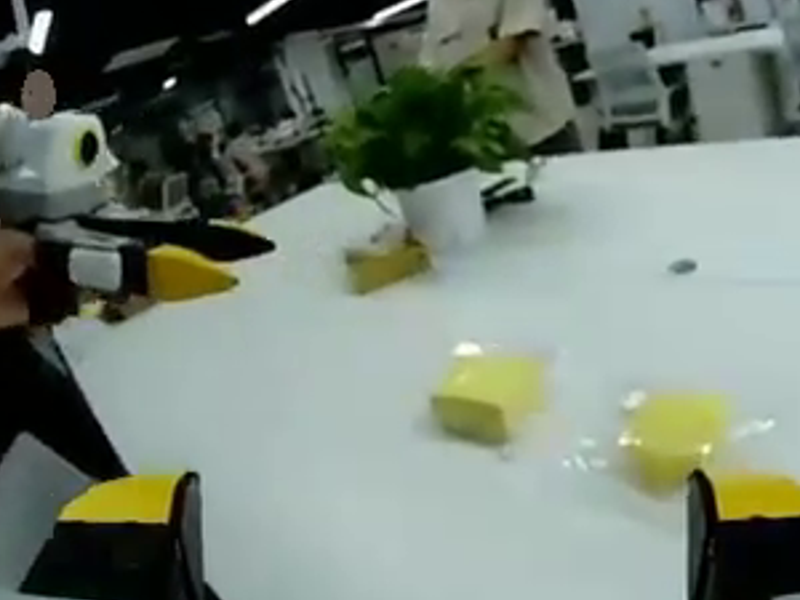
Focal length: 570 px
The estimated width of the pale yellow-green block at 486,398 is 9.5 cm.
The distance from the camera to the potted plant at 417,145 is 86.6 cm.
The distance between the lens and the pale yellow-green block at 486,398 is 46.6 cm.
